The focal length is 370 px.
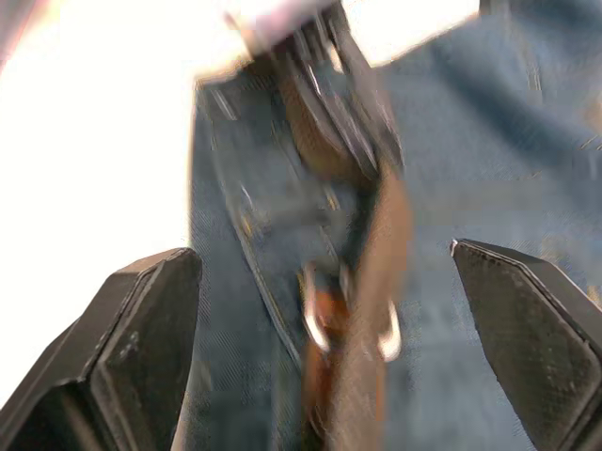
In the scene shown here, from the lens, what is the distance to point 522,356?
0.072 metres

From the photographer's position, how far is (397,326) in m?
0.146

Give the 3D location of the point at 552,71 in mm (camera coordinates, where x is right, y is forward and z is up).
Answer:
(165, 240, 97)

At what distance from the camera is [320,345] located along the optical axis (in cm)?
13.3

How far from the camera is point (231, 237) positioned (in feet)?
0.588

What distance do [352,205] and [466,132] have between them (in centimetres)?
10.4

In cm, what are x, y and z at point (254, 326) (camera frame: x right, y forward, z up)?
(-1.9, 15.4, -4.4)

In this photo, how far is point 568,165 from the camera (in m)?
0.212

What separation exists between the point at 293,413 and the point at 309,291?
4.4cm

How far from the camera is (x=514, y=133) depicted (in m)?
0.228

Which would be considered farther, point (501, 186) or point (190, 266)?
point (501, 186)

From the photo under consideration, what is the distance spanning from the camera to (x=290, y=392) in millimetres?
137

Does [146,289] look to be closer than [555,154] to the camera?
Yes

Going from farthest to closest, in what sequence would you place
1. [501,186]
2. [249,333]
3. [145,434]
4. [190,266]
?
[501,186] → [249,333] → [190,266] → [145,434]

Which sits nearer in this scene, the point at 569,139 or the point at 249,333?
the point at 249,333

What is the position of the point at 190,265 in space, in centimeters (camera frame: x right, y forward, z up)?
(-2.8, 9.4, -1.1)

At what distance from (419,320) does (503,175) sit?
110 millimetres

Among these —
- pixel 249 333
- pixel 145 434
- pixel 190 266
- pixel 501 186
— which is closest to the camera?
pixel 145 434

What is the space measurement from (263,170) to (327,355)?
100 millimetres

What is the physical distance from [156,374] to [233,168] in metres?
0.138

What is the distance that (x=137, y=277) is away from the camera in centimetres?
7.2

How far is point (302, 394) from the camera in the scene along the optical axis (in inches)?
5.21
